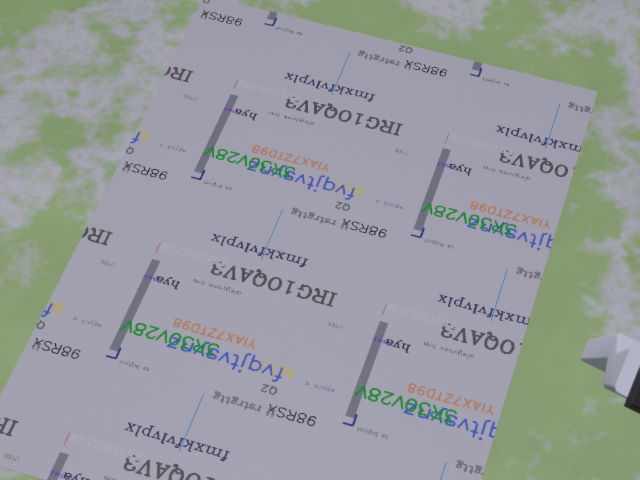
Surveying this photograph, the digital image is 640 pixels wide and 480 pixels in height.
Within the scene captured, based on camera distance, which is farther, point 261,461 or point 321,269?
point 321,269

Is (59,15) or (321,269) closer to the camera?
(321,269)

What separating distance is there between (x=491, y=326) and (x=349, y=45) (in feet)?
0.612

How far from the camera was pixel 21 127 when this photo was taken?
2.882ft

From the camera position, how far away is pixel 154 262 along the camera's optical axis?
32.64 inches

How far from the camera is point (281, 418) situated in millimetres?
778

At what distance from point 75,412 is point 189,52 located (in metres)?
0.222

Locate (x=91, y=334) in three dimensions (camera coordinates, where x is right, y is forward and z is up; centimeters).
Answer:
(-10.2, 80.3, -4.2)

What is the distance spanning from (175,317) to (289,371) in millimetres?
59

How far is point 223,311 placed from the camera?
2.667ft

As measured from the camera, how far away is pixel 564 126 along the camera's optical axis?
0.889 metres

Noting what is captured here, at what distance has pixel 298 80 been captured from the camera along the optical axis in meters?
0.903

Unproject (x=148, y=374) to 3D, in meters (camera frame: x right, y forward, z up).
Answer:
(-0.076, 0.790, -0.059)

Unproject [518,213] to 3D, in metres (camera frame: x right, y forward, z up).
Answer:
(0.095, 0.854, 0.013)

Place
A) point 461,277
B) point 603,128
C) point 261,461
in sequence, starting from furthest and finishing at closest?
point 603,128
point 461,277
point 261,461

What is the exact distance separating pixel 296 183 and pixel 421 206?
0.061 m

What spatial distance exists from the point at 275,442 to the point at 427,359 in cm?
8.1

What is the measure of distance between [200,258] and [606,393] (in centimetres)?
19.5

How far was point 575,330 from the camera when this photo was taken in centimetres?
81.2

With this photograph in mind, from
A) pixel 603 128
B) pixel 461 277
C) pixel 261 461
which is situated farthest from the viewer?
pixel 603 128

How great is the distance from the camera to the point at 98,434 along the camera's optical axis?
77.0cm

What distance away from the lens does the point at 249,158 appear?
0.870 meters
